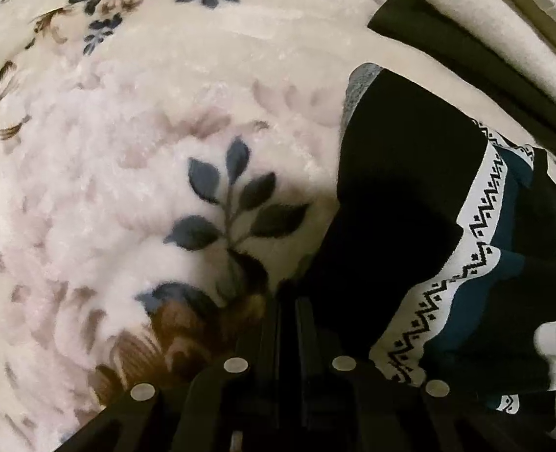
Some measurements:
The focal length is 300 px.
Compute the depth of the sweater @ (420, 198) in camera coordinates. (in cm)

15.1 cm.

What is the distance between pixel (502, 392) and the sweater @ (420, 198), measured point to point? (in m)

0.139 m.

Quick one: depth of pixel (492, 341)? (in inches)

5.4 in.

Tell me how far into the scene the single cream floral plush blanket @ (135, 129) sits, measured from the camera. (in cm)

16.3 cm.

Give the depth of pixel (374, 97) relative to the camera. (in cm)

16.9 cm.

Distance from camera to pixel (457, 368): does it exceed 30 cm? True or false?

False.

